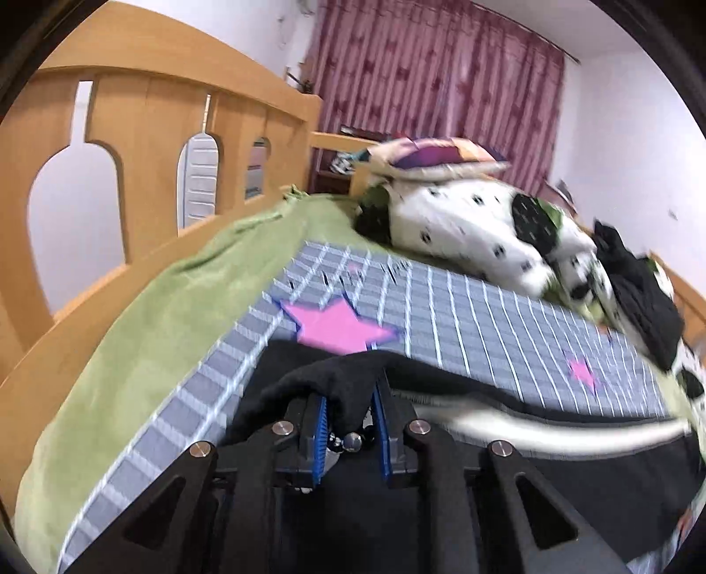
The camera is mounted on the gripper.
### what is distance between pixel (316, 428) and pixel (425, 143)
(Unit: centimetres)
69.1

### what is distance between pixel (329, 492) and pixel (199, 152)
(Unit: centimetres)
136.1

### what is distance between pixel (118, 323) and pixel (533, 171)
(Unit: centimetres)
285.4

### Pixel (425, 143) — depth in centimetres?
56.9

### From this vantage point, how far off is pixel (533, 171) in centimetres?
186.3

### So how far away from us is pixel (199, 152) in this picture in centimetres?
97.4

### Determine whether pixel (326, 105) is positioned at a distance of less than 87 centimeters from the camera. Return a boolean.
false

